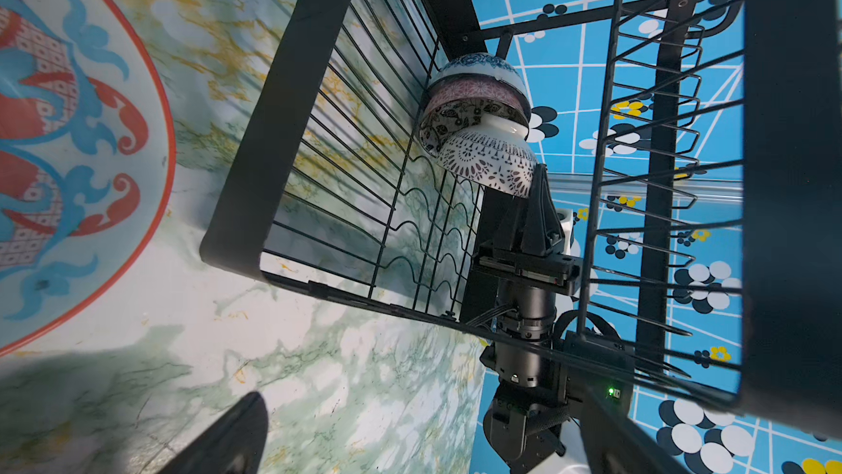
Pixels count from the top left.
- is the black-and-white bowl @ x=490, y=163 left or right of the red-and-blue floral bowl @ x=41, y=129 in this picture?
- right
- From where the camera sits, is the red-and-blue floral bowl @ x=41, y=129 closer or farther than the blue-and-white bowl @ x=480, y=66?
- closer
- If the goal is alignment with the pink-patterned bowl @ x=475, y=93, is the correct sideways move for the gripper right or left?
- right
